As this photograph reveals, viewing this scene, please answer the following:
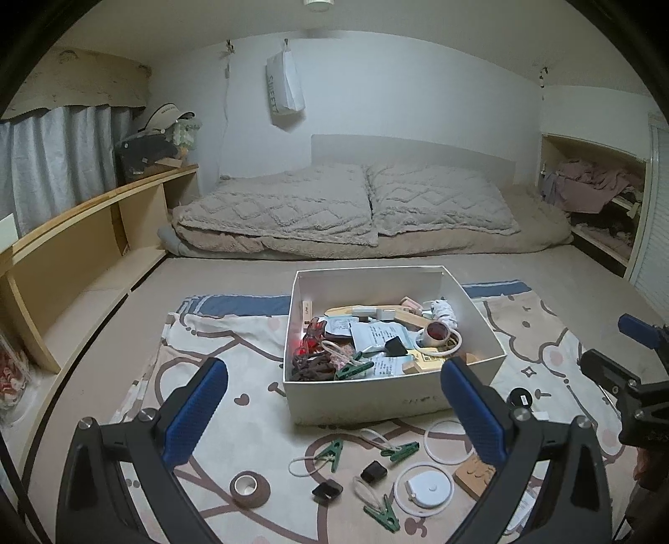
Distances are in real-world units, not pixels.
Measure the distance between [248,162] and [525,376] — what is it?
1254 mm

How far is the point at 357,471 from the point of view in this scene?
26.5cm

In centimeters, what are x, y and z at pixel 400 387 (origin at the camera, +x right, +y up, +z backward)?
(8.4, -12.3, -28.9)

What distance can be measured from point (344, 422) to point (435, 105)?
1.323 metres

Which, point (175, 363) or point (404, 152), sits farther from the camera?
point (404, 152)

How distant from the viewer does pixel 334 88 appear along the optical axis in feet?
2.922

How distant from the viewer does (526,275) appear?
2.332 ft

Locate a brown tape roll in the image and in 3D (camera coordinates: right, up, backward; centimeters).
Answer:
[250, 488], at (-9.4, -23.4, -21.8)

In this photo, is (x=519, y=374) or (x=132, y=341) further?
(x=132, y=341)

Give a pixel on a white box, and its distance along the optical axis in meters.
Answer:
(364, 398), 0.296 meters

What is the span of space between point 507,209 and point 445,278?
2.512 feet

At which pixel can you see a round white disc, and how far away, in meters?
(427, 488), 0.222 meters

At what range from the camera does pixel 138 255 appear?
779mm

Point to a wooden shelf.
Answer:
(84, 234)

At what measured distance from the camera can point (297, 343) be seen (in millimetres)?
421

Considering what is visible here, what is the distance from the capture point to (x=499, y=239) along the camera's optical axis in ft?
2.835

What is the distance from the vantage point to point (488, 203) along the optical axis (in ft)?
2.960

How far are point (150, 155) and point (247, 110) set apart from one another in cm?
47.3

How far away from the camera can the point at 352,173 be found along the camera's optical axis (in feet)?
3.172

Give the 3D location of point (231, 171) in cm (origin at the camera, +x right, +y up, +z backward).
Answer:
(-47.2, 53.9, -105.5)

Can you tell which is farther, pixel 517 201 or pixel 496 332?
pixel 517 201
